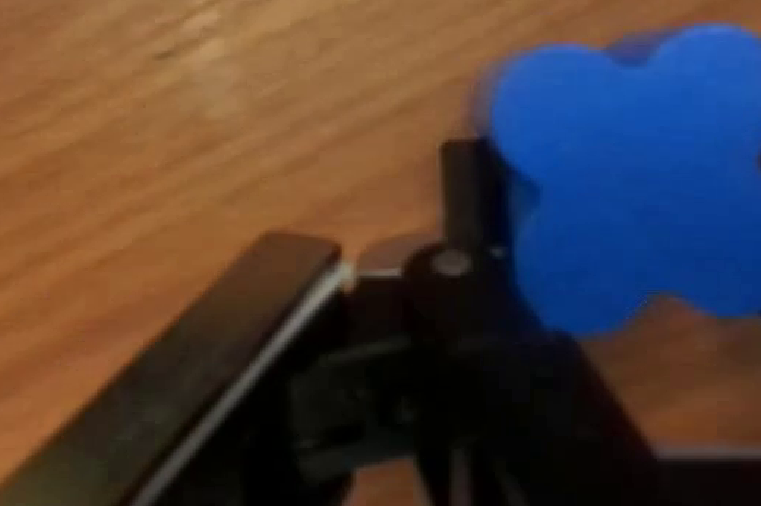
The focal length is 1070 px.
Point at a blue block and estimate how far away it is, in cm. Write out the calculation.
Pixel: (628, 127)
Edges: (509, 198), (759, 166)
Apparent size = √((759 − 509)² + (198 − 166)²) = 252 px
Actual size ≈ 3.2 cm
Distance from the camera = focal length × actual size ÷ apparent size = 1070 × 3.2 ÷ 252 = 13.6 cm
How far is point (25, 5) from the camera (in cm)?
18.5
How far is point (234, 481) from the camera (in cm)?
9.7
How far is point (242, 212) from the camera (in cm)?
18.3
